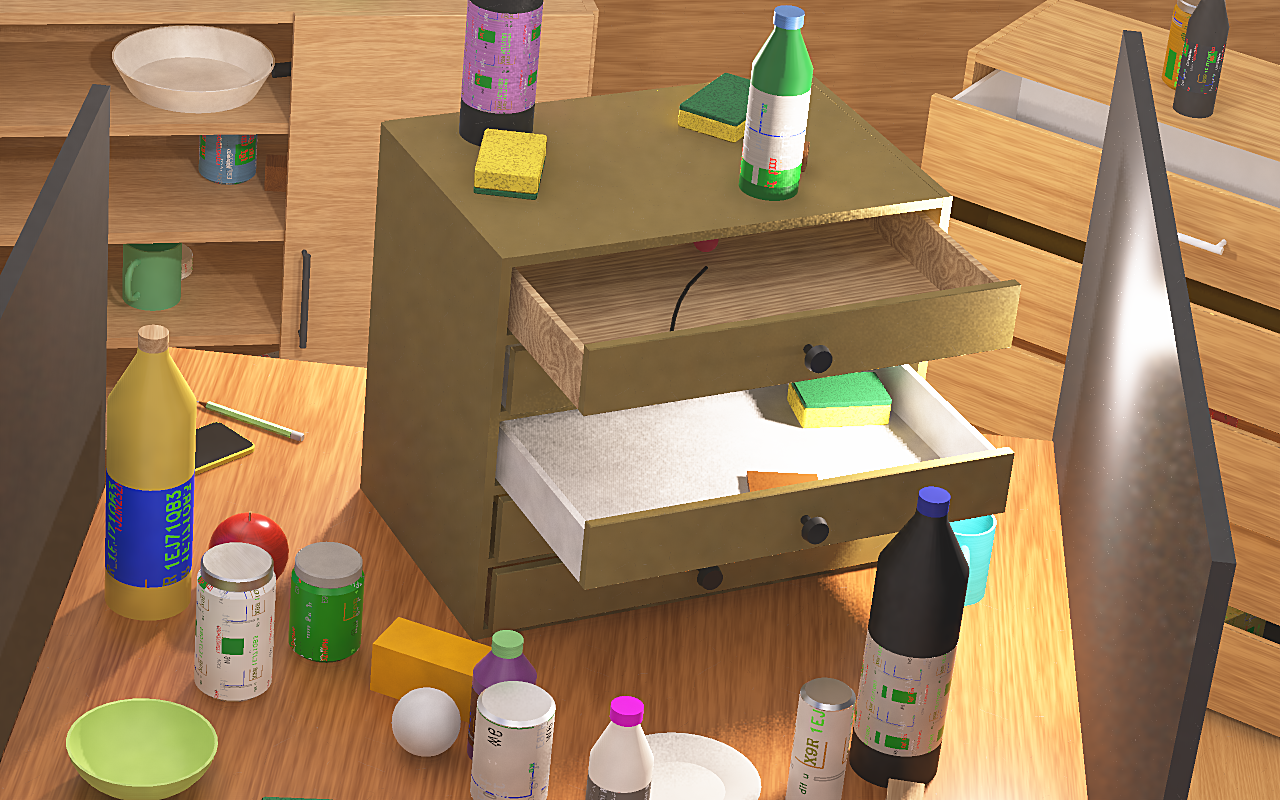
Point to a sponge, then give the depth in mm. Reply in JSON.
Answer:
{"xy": [840, 401], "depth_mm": 3542}

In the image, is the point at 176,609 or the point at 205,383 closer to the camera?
the point at 176,609

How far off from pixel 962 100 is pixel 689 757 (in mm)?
2012

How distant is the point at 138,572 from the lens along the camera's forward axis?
11.261 feet

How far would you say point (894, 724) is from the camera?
328.7 centimetres

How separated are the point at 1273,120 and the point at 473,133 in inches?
75.43

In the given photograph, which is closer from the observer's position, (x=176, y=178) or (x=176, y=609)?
(x=176, y=609)

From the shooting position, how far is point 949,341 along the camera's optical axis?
131.55 inches

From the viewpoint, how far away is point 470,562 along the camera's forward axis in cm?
345.6

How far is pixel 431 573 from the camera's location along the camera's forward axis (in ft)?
11.683

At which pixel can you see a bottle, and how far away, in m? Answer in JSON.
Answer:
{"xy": [910, 648], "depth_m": 3.242}

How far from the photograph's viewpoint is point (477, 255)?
332.1cm

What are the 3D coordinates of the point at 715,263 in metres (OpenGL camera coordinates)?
(0.077, 0.140, -3.479)

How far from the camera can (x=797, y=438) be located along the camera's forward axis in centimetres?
352.8

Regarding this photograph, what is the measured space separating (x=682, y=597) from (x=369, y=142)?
1.618 m

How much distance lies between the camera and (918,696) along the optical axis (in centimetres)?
327.0

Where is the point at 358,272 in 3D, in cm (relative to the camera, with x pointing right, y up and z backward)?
(-42.3, 19.1, -511.2)

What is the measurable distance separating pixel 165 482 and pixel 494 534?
0.333 m

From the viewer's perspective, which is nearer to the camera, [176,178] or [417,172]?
[417,172]
